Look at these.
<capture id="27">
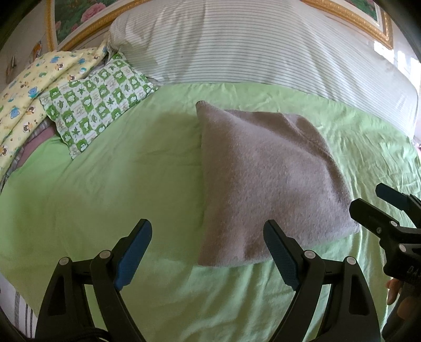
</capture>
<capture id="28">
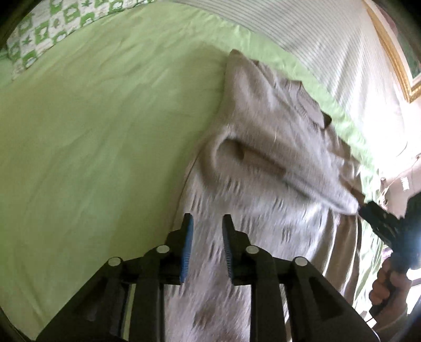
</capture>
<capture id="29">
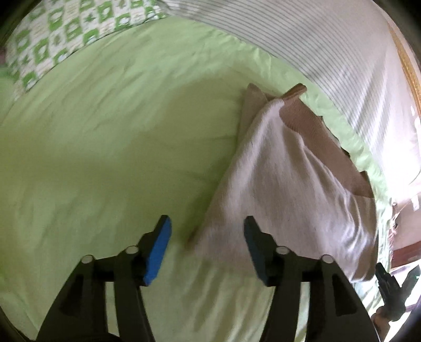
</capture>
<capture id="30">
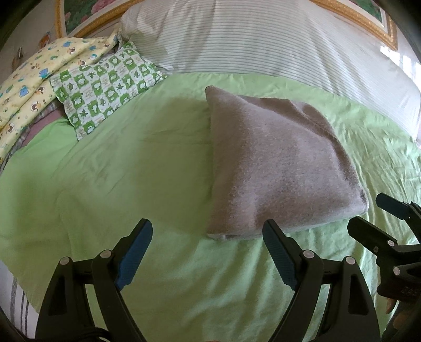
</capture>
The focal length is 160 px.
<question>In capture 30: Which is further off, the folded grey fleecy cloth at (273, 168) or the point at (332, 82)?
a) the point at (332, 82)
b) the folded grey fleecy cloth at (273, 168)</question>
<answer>a</answer>
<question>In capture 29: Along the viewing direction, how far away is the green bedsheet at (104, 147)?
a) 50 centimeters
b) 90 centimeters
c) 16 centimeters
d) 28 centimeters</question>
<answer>c</answer>
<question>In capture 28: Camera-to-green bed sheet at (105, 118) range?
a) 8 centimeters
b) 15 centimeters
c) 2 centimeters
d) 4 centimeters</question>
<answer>b</answer>
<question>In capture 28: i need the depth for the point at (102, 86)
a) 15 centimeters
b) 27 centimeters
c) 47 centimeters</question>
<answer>a</answer>
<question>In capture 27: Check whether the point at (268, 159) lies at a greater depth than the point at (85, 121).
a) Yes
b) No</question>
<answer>b</answer>
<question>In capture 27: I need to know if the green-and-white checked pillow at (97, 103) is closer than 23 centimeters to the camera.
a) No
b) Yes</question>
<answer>a</answer>
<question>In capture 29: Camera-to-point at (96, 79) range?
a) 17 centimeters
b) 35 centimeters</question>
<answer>a</answer>
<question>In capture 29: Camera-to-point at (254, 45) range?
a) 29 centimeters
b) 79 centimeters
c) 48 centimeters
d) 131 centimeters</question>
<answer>a</answer>
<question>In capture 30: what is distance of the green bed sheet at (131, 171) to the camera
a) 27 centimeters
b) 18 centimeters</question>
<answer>a</answer>
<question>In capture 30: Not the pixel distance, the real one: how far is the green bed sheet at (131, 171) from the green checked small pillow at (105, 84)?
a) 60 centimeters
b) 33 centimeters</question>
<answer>b</answer>
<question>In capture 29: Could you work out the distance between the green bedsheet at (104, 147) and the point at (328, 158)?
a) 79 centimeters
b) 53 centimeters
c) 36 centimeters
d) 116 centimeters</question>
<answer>c</answer>
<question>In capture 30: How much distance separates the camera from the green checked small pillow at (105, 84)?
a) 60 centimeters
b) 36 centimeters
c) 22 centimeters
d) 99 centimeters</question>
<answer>b</answer>
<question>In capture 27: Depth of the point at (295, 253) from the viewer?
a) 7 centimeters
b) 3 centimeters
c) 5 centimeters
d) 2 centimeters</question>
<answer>a</answer>
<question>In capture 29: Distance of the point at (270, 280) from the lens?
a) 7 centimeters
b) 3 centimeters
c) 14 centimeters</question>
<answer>a</answer>
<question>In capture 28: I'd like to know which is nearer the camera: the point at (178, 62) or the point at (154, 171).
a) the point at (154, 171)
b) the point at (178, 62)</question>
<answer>a</answer>
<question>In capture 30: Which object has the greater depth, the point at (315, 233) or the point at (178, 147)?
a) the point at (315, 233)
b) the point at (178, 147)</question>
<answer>b</answer>
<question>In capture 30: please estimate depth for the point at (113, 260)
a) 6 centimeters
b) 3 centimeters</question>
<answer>a</answer>
